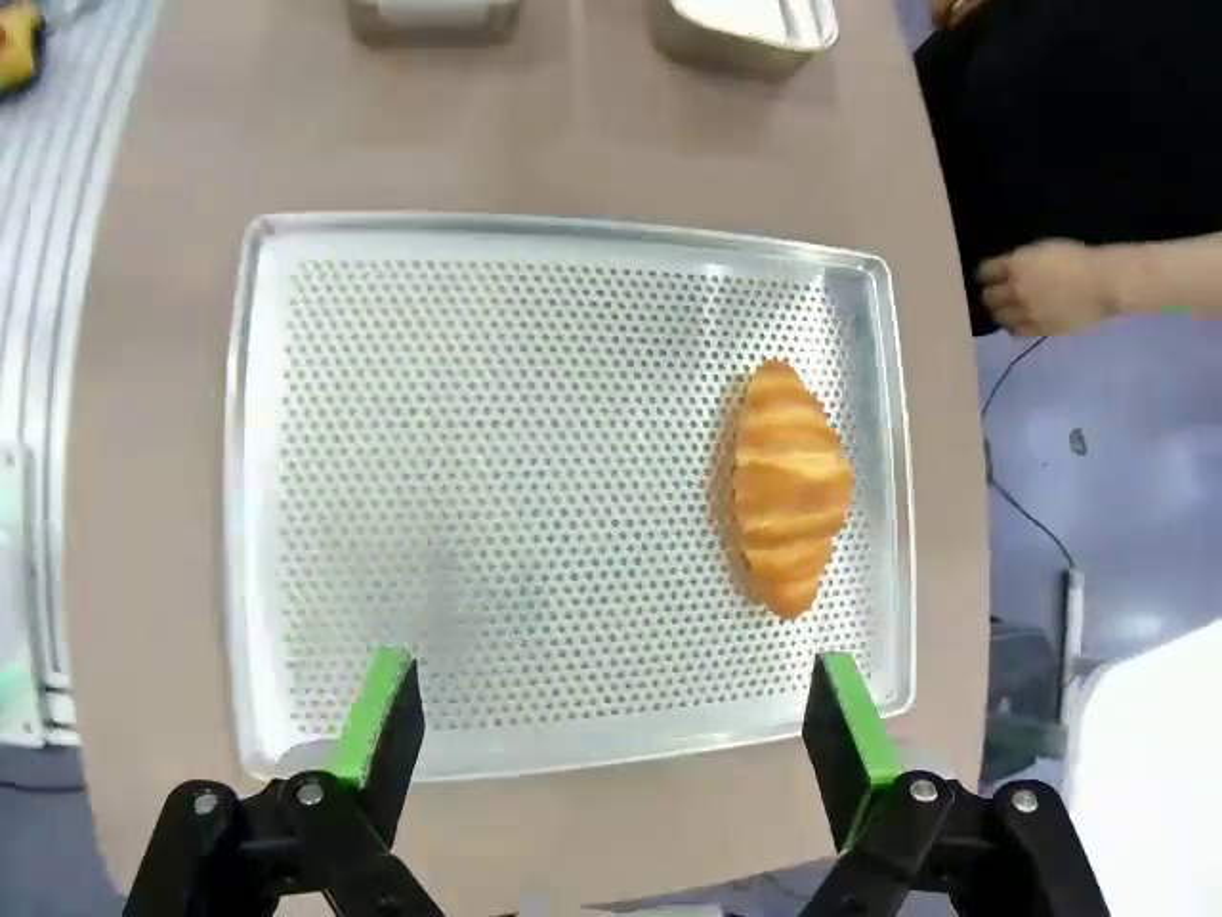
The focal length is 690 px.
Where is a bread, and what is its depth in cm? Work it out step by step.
Position in the image: (783, 490)
Endpoints: (792, 367), (792, 618)
Size in the image = 618 - 367 = 251 px
Physical size ≈ 14.1 cm
Depth = focal length * physical size / size in the image = 690 * 14.1 / 251 = 38.8 cm
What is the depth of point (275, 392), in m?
0.338
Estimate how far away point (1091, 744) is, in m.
0.470
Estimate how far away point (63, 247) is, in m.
0.423
